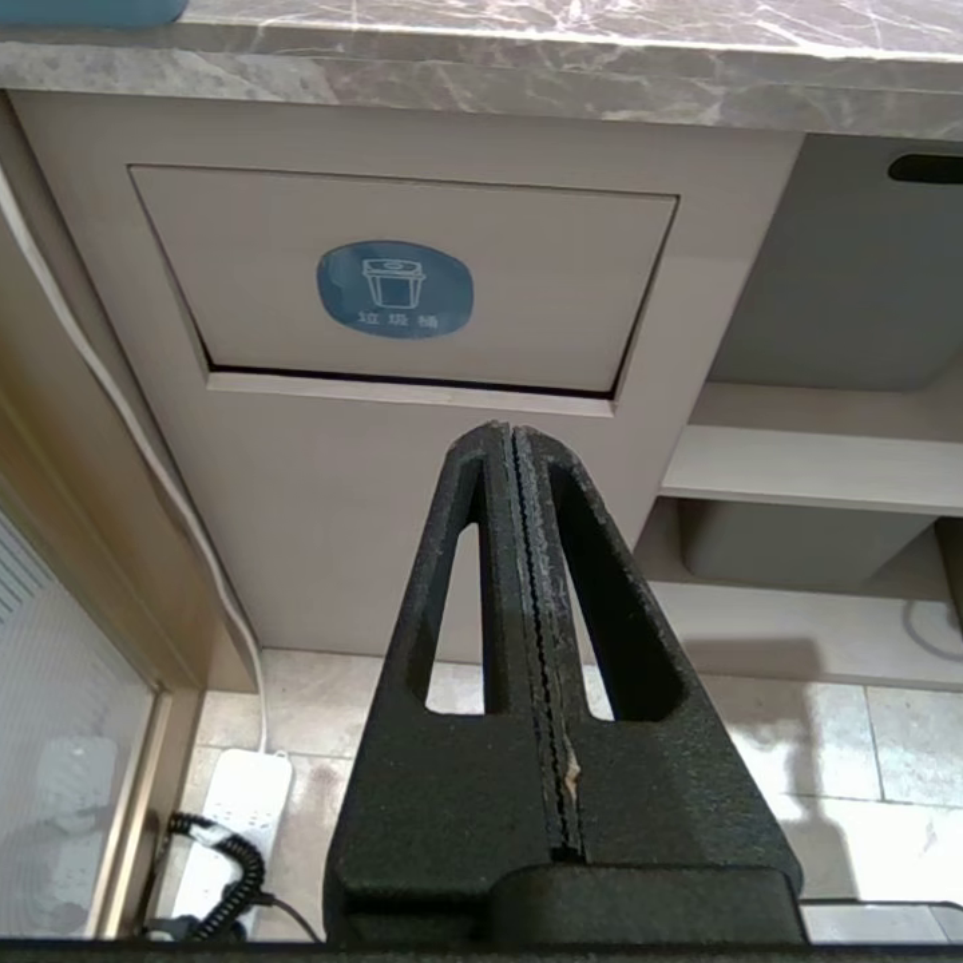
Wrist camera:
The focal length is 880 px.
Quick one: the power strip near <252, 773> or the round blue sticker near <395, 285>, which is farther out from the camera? power strip
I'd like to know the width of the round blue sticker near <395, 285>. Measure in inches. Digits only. 3.9
